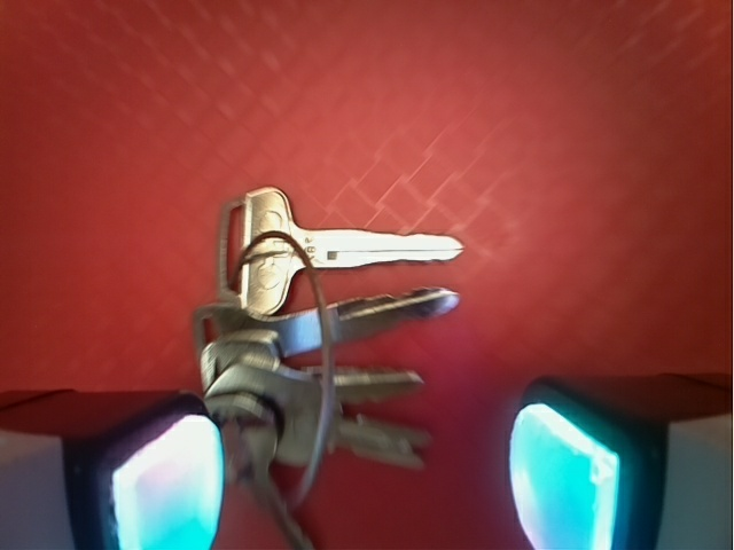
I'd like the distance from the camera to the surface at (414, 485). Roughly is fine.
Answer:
The depth is 0.09m.
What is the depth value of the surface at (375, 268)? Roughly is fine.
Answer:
Close to 0.09m.
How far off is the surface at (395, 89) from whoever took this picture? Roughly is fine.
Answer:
0.09m.
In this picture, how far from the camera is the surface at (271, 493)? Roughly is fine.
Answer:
It's about 0.09m away.
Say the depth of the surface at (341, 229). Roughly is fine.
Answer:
Close to 0.09m.
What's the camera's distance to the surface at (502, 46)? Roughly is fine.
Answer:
Depth: 0.09m.
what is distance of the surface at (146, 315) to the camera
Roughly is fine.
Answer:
Its depth is about 0.10m.
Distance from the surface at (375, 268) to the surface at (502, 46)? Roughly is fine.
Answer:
0.06m or so.
